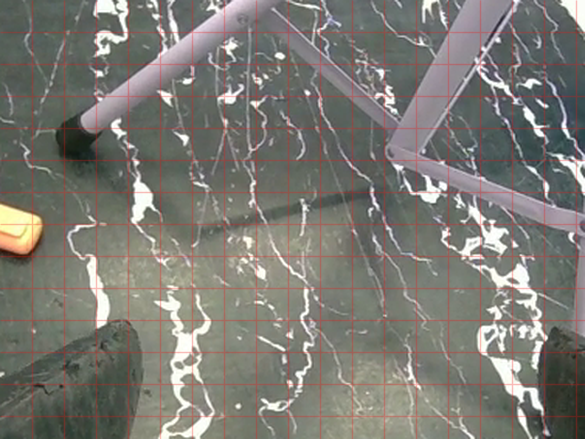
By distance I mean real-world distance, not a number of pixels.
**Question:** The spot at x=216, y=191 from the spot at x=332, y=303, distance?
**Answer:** 4.0 in

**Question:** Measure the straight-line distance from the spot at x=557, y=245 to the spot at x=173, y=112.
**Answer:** 11.0 in

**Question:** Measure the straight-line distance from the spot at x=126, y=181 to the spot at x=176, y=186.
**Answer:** 1.2 in

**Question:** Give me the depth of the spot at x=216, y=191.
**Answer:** 16.9 in

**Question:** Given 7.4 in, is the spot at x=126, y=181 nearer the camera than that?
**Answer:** Nope

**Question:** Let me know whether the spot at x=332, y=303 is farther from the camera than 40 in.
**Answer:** Nope

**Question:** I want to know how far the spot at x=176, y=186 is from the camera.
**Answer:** 16.7 in

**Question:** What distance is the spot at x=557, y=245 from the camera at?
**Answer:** 18.1 in

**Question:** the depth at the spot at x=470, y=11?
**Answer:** 12.5 in

